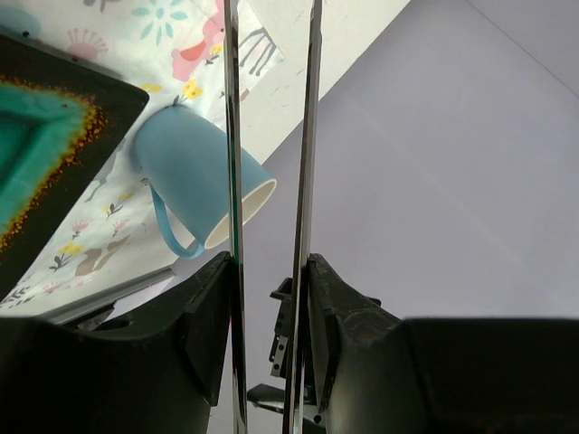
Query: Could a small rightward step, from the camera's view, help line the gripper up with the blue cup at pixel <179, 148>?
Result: No
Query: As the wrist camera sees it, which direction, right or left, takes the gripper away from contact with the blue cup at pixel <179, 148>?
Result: Right
